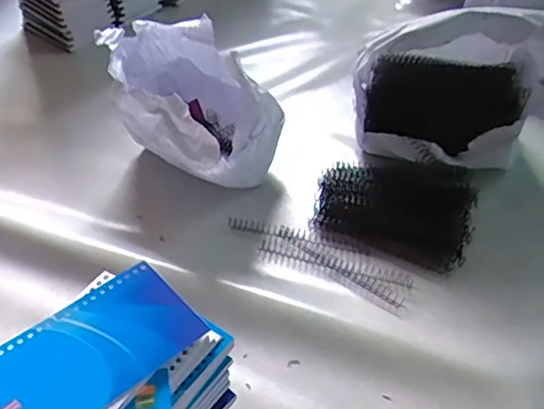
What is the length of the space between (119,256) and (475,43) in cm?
43.4

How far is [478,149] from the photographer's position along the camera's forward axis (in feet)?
2.035

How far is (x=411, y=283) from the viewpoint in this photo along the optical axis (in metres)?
0.544

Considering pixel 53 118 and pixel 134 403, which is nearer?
pixel 134 403

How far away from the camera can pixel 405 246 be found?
0.576m

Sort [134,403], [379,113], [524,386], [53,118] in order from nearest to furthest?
1. [134,403]
2. [524,386]
3. [379,113]
4. [53,118]

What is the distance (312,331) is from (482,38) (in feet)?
1.124

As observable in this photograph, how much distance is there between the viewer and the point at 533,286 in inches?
21.51

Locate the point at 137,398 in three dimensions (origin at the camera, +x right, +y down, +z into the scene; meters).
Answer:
(-0.078, 0.112, 0.328)

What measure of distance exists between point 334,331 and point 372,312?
0.137 feet

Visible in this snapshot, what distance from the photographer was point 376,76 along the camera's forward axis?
603 mm

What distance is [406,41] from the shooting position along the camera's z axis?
61.1cm

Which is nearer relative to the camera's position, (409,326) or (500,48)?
(409,326)

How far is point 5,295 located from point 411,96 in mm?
471

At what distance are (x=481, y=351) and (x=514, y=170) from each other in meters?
0.238

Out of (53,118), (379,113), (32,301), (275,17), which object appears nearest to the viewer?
(32,301)

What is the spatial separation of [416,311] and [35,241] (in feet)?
1.297

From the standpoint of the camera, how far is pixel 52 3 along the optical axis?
84.5cm

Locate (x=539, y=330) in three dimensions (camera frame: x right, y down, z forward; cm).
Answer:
(24.5, 11.5, 51.9)

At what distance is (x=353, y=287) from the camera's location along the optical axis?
0.547 m

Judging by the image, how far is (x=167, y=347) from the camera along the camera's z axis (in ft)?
1.142

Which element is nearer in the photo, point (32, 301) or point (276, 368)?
point (276, 368)

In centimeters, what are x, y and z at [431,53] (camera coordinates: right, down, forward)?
(17.7, -16.7, 62.9)
